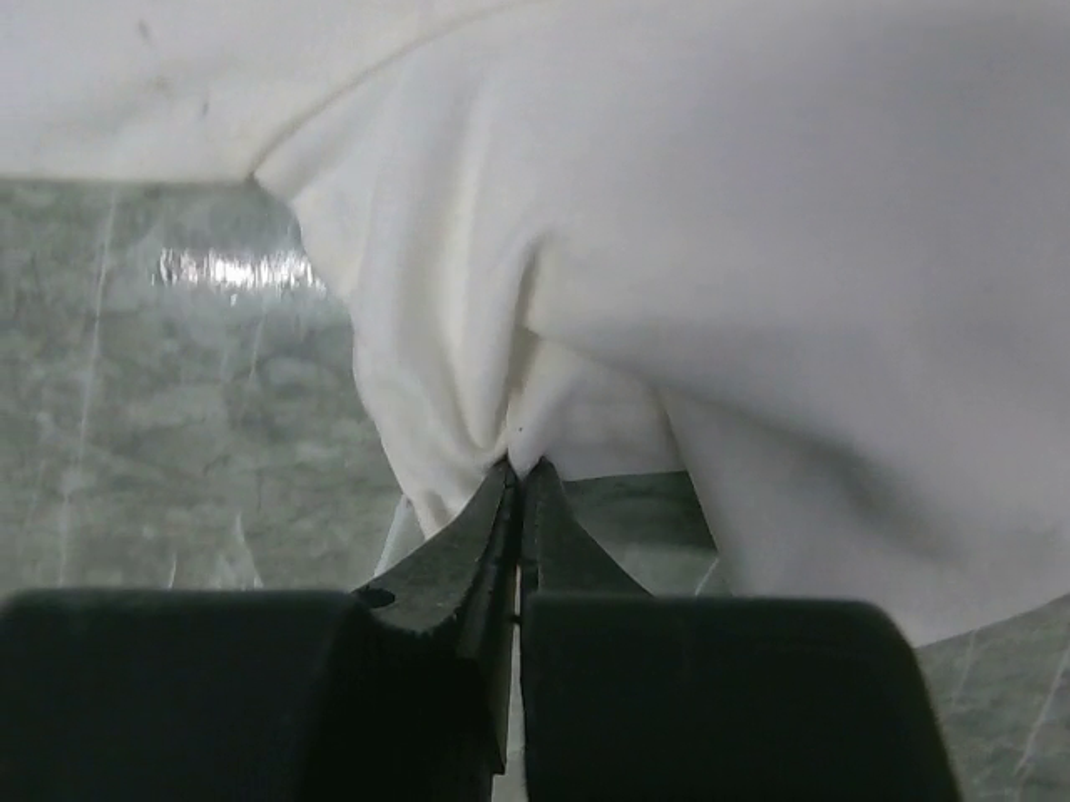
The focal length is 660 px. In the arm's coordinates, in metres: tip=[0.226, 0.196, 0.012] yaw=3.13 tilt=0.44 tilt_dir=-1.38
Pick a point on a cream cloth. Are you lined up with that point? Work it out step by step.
Cream cloth: pixel (751, 218)
Spot straight below the gripper: (525, 475)
Offset right in the image ~ 0.043 m
Offset up in the image ~ 0.059 m
Image right, in the arm's axes = (cos(yaw), sin(yaw)) = (cos(3.13), sin(3.13)) = (-1.000, 0.012)
Image up, in the arm's axes = (-sin(yaw), cos(yaw)) = (-0.012, -1.000)
Move = offset right * image right + offset up * image up = 0.043 * (-1.000, 0.012) + 0.059 * (-0.012, -1.000) = (-0.044, -0.058) m
Target = tip + move = (0.226, 0.196) + (-0.044, -0.058) = (0.182, 0.138) m
Length of the move = sqrt((-0.044)**2 + (-0.058)**2) = 0.073 m
Lined up (within 0.02 m)? 0.073 >= 0.02, so no
